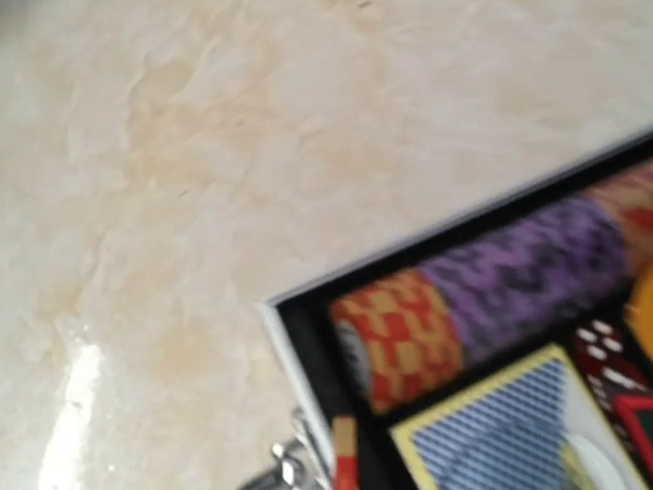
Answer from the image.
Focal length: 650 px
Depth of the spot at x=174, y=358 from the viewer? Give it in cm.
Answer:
23.7 centimeters
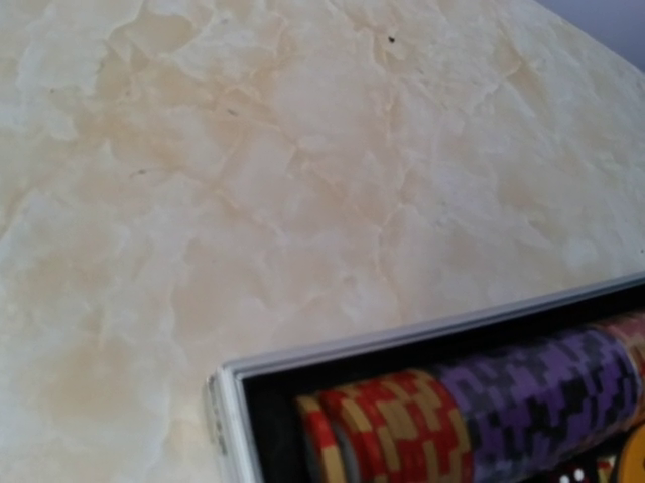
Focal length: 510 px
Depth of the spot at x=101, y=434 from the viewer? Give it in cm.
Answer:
12.7 centimeters
